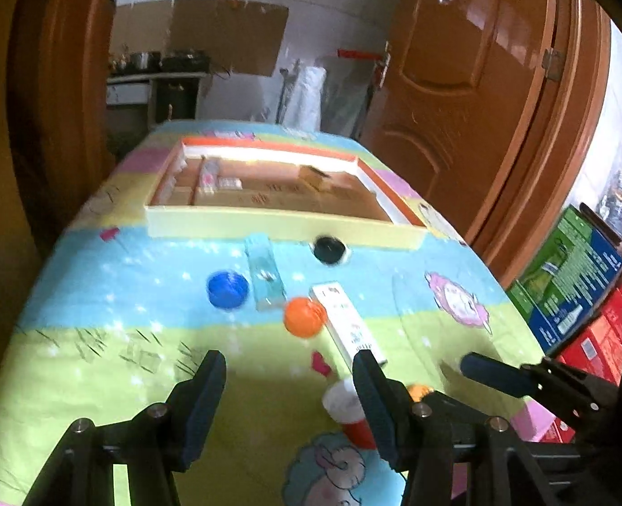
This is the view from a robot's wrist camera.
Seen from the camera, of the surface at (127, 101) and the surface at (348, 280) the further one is the surface at (127, 101).
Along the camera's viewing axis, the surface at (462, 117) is 0.665 m out.
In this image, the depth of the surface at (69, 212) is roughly 0.218 m.
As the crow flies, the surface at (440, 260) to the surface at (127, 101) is 1.857 m.
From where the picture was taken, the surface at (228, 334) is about 0.170 m away.
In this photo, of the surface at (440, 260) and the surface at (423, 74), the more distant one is the surface at (423, 74).
